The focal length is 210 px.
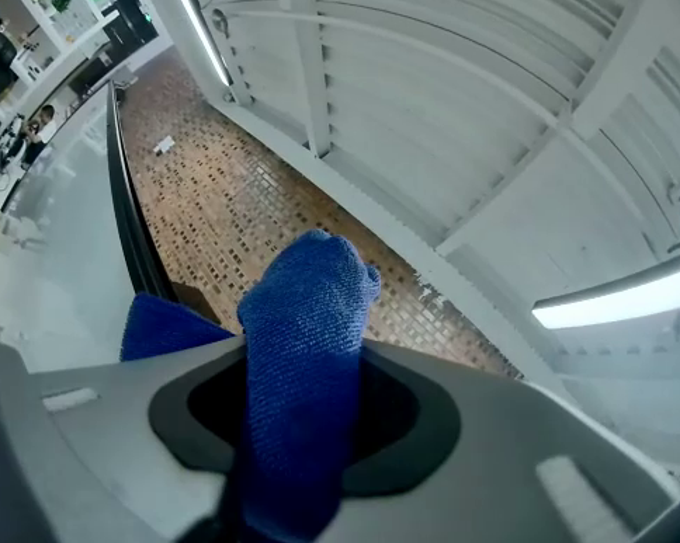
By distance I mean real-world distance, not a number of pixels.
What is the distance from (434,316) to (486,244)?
0.631 meters

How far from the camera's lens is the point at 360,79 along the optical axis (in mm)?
991

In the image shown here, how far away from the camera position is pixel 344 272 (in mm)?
114

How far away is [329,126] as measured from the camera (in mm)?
1593

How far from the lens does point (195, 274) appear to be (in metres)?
1.599

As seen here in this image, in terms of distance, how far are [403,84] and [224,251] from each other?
1.771m

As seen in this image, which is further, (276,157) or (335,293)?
(276,157)

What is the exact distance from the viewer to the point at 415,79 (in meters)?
0.795

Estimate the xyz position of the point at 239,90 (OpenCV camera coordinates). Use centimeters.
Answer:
(-120.3, -225.0, 187.3)

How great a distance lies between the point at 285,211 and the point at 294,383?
177.9cm

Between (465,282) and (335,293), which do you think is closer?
(335,293)

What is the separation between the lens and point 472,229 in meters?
1.205

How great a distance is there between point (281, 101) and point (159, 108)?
2632mm

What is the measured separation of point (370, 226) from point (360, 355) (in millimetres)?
1645

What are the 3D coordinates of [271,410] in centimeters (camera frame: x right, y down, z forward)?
(-2.7, 6.1, 8.3)

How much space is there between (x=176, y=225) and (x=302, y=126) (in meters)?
1.675

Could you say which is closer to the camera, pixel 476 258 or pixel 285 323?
pixel 285 323

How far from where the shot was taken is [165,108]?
2118 mm

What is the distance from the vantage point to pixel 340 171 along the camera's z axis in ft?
6.028

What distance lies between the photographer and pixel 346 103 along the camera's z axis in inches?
48.97

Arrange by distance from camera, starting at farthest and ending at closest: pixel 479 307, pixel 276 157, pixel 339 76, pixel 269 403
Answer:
pixel 276 157, pixel 479 307, pixel 339 76, pixel 269 403

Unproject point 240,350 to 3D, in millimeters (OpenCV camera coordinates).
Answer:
(-44, 37, 89)

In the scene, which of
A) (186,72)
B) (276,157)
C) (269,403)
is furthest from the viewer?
(186,72)
